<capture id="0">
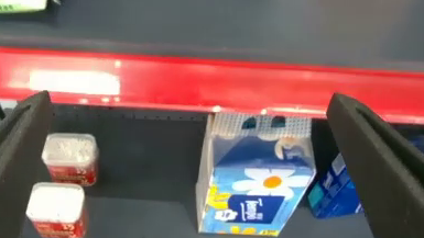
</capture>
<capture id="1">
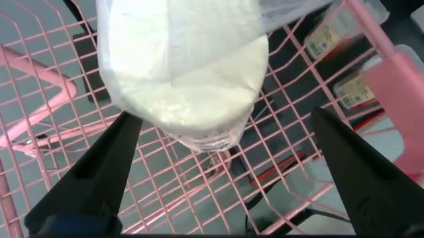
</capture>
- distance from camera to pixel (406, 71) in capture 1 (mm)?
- In camera coordinates, pixel (406, 71) in capture 1 has a depth of 145 mm.
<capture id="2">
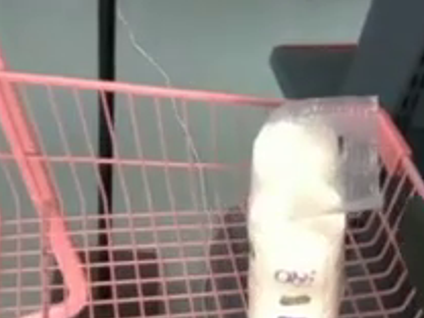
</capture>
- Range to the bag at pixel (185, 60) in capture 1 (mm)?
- Relative to the camera, the bag at pixel (185, 60) in capture 1 sits at a depth of 92 mm.
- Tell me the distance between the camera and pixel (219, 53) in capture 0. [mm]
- The estimated depth of pixel (219, 53) in capture 0 from the camera is 276 mm.
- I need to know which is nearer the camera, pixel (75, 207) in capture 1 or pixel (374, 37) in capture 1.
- Comparing pixel (75, 207) in capture 1 and pixel (374, 37) in capture 1, the smaller distance from the camera belongs to pixel (75, 207) in capture 1.
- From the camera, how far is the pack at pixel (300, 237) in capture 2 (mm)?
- Looking through the camera, the pack at pixel (300, 237) in capture 2 is about 507 mm away.
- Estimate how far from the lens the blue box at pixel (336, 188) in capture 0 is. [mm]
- Relative to the camera, the blue box at pixel (336, 188) in capture 0 sits at a depth of 610 mm.
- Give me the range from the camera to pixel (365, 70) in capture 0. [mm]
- The z-distance from the camera to pixel (365, 70) in capture 0 is 289 mm.
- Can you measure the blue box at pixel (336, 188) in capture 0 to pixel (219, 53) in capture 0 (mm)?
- The 3D distance between the blue box at pixel (336, 188) in capture 0 and pixel (219, 53) in capture 0 comes to 416 mm.
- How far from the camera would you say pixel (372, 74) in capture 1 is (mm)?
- The camera's distance to pixel (372, 74) in capture 1 comes out to 165 mm.
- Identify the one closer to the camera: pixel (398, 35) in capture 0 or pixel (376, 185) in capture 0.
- Between pixel (398, 35) in capture 0 and pixel (376, 185) in capture 0, the lens is nearest to pixel (376, 185) in capture 0.
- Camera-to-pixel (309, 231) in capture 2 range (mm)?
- From where the picture was taken, pixel (309, 231) in capture 2 is about 507 mm away.
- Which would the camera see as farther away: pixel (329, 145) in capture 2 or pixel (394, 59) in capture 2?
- Given pixel (329, 145) in capture 2 and pixel (394, 59) in capture 2, the farther one from the lens is pixel (394, 59) in capture 2.
